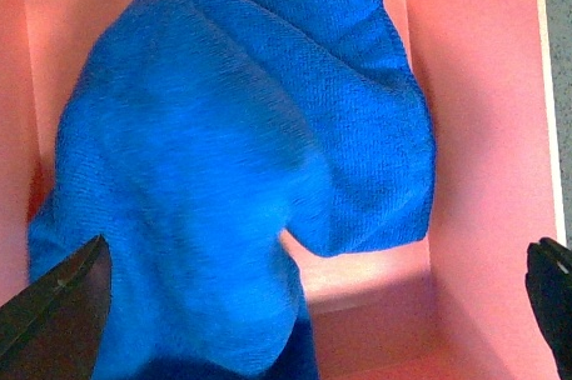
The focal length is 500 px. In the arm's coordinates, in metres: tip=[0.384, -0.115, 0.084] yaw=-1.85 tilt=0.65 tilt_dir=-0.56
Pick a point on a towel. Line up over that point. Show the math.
Towel: at (232, 118)
Where the gripper would land: (232, 218)
Offset right in the picture ≈ -0.001 m
Offset up in the picture ≈ 0.040 m
Picture right, in the arm's axes = (cos(yaw), sin(yaw)) = (cos(-1.85), sin(-1.85)) = (-0.276, -0.961)
Picture up, in the arm's axes = (-sin(yaw), cos(yaw)) = (0.961, -0.276)
Move = offset right × picture right + offset up × picture up = -0.001 × (-0.276, -0.961) + 0.040 × (0.961, -0.276) = (0.039, -0.010) m
Target = tip + move = (0.384, -0.115) + (0.039, -0.010) = (0.423, -0.125) m
Distance to move = √(0.039² + (-0.010)²) = 0.040 m
Lined up already (within 0.02 m)? 0.040 ≥ 0.02, so no
